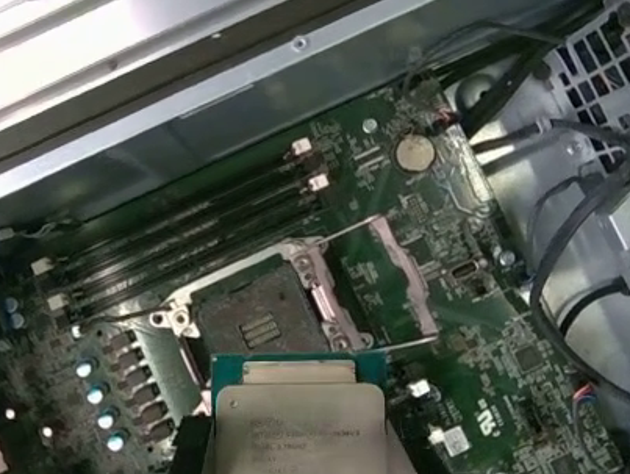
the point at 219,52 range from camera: 18.2 cm
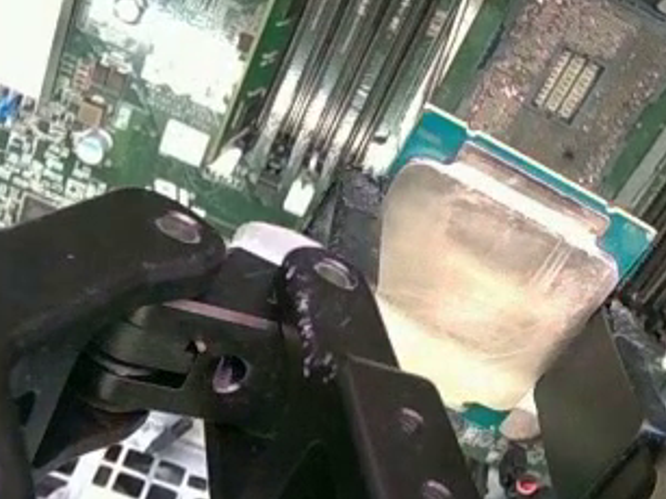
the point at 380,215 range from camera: 13.9 cm
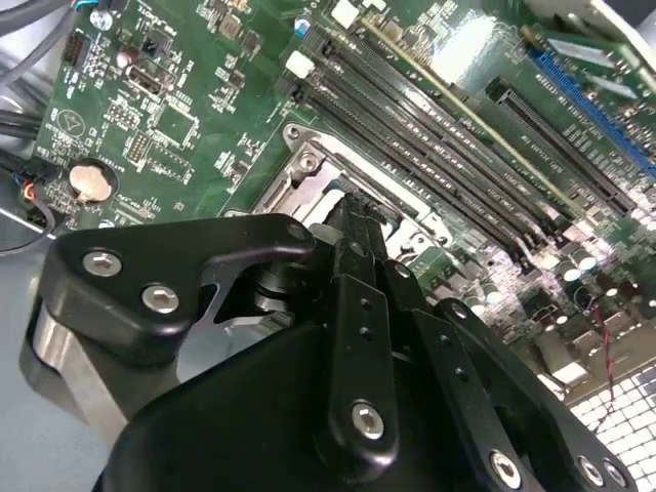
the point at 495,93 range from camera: 16.6 cm
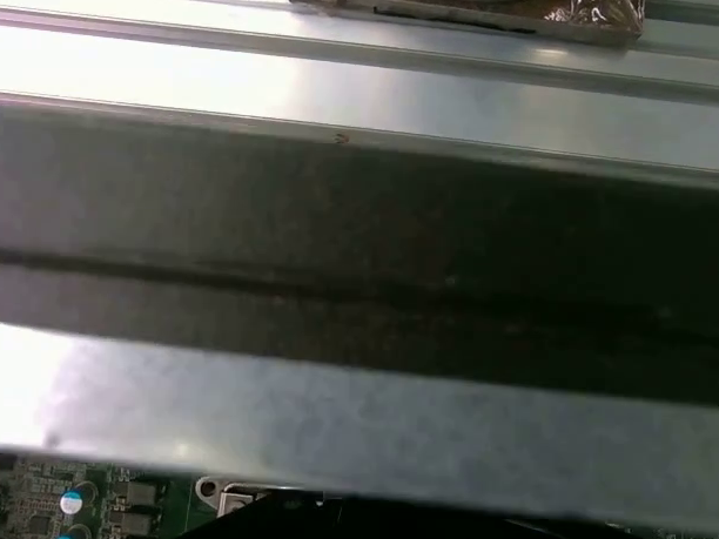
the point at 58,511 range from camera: 16.3 cm
